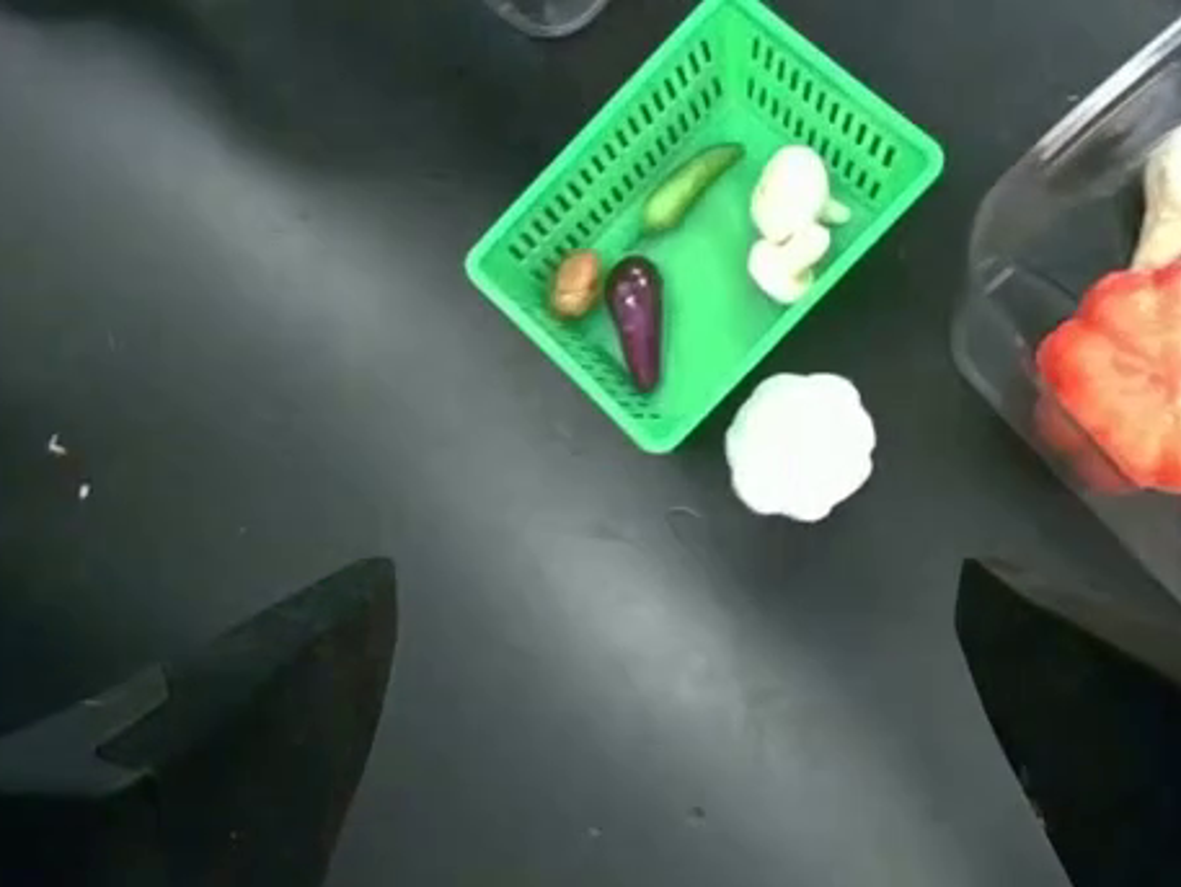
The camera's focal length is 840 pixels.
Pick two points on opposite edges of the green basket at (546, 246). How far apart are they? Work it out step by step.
Real size ≈ 15.3 cm
Edge pixels: (558, 367), (839, 67)
Apparent size = √((839 − 558)² + (367 − 67)²) = 411 px
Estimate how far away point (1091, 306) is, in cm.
29.4
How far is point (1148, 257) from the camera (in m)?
0.324
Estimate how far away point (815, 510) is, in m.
0.327
